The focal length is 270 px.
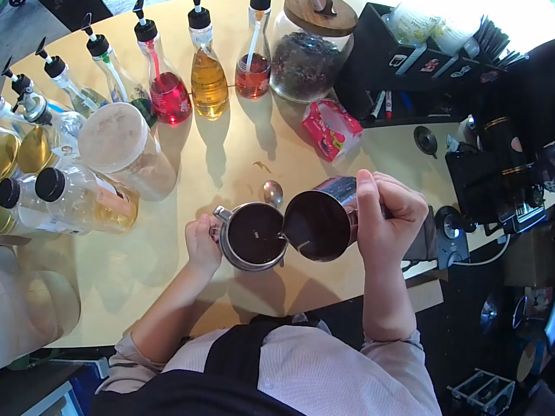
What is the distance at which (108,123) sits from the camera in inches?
10.41

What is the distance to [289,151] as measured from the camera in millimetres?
520

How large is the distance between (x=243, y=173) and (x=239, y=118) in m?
0.12

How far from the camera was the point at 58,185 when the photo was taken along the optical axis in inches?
9.04

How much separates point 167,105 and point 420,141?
22.57 inches

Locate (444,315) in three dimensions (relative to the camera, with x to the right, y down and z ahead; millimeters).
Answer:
(1278, 758, 1596)

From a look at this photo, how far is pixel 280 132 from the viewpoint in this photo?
20.64 inches

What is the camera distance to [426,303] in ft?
4.04

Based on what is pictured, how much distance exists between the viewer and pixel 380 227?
209 mm

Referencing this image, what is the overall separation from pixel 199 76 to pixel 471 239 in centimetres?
72.3

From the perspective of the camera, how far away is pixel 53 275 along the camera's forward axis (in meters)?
0.38

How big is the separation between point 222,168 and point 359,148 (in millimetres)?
292

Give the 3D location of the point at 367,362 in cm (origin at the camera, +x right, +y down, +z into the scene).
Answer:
(10.7, 17.2, 25.6)

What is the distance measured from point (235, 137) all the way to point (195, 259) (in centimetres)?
25.7

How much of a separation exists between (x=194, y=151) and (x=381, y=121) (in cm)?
40.2

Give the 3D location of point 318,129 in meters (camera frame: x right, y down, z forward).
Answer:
(0.083, -0.156, 0.512)

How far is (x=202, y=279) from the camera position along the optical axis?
38.4 centimetres

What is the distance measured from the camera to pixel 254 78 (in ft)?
1.53
